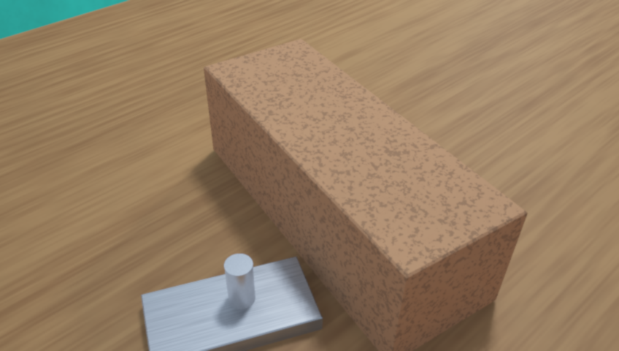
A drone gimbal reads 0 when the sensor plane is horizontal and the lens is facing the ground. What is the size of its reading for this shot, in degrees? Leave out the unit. 49
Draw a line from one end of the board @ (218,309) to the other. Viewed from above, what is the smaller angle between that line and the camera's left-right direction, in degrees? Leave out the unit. 19
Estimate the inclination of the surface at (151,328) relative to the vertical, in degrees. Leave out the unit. 90
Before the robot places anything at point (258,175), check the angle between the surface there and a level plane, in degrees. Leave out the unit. 90
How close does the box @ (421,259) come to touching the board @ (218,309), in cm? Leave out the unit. 0.5
